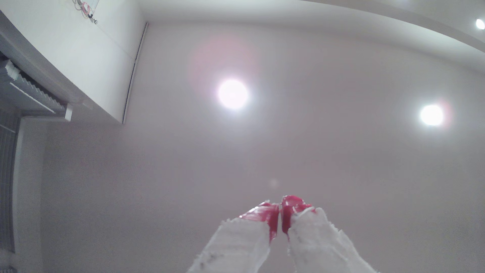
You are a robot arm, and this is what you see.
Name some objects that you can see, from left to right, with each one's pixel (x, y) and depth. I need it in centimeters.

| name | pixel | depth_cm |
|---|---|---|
| round ceiling light | [232, 94] | 159.4 |
| round ceiling light | [431, 115] | 161.5 |

